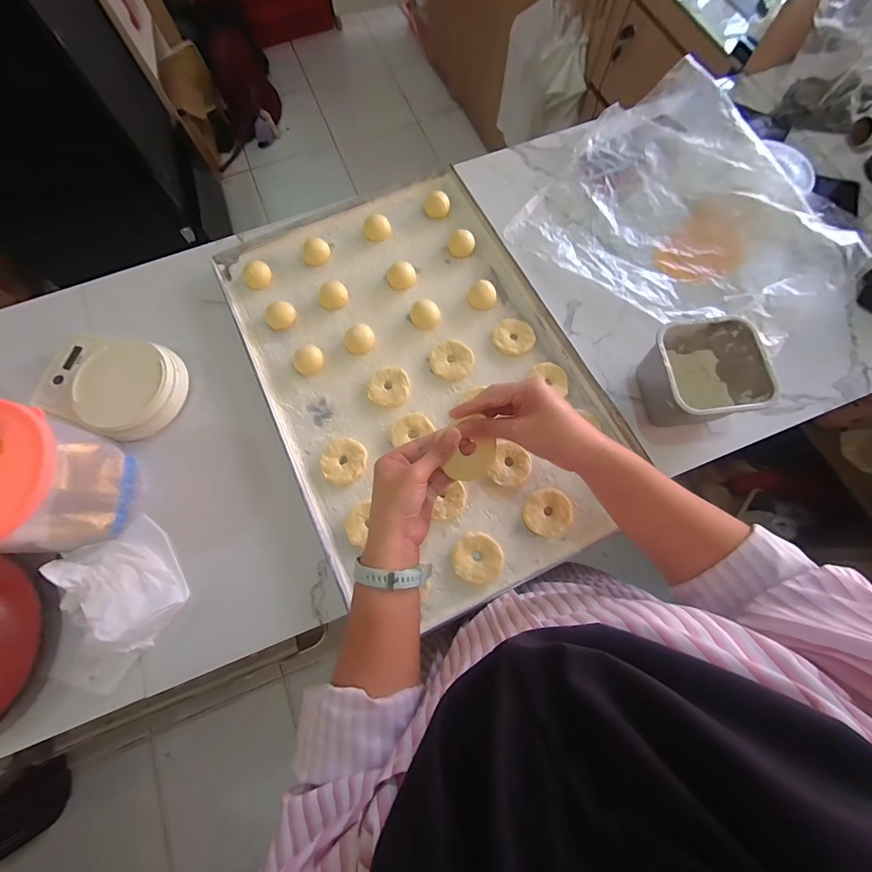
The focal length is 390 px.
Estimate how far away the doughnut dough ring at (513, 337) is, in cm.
55.2
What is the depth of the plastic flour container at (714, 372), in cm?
48.8
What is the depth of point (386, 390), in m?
0.532
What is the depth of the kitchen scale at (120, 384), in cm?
52.6
